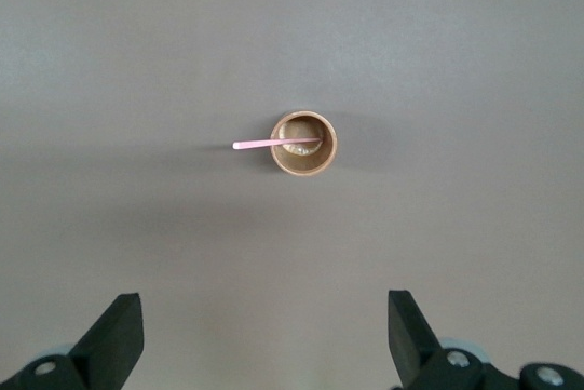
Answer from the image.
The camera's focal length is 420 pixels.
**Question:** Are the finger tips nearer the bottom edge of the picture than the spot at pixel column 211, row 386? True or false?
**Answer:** False.

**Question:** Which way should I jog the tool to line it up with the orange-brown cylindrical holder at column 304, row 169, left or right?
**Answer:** Right.

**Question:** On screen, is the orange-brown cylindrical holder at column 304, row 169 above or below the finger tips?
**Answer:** Above.

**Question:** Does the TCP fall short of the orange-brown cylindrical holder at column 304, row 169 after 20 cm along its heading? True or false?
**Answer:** True.

